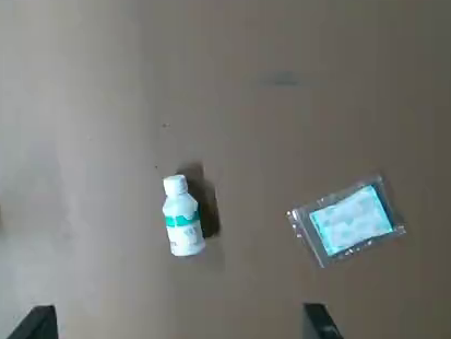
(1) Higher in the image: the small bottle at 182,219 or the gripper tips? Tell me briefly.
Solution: In the image, the small bottle at 182,219 appears higher than the gripper tips.
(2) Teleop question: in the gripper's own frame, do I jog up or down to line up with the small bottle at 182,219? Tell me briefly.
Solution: It's down in the gripper's frame.
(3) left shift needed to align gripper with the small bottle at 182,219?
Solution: Yes.
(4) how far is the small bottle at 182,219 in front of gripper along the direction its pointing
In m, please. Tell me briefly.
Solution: 0.370 metres along the approach axis.
